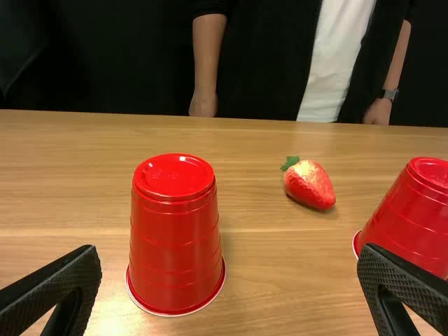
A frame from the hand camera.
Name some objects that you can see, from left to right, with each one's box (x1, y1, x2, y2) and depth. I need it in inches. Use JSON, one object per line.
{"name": "red plastic cup", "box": [126, 154, 225, 316], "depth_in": 8.4}
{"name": "red strawberry", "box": [281, 157, 335, 210], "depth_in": 13.7}
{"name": "red plastic cup", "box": [353, 158, 448, 279], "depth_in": 9.4}

